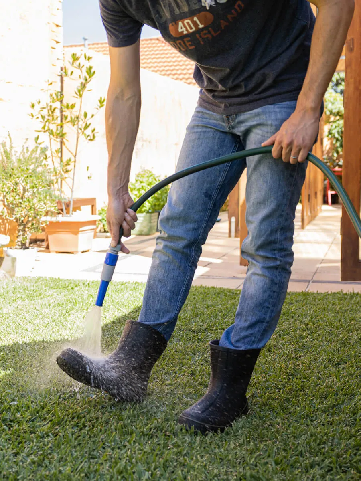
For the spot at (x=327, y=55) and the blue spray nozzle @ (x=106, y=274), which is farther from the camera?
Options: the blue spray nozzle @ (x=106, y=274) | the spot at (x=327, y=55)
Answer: the blue spray nozzle @ (x=106, y=274)
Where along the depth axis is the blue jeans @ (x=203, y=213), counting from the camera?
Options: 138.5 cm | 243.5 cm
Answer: 243.5 cm
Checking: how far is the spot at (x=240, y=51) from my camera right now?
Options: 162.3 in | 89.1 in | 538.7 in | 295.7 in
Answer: 89.1 in
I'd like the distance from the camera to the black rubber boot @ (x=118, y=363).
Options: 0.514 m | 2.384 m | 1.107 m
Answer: 2.384 m
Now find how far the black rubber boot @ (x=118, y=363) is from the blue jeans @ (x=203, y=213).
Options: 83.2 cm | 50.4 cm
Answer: 50.4 cm
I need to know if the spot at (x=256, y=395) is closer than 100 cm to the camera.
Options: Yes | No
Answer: No
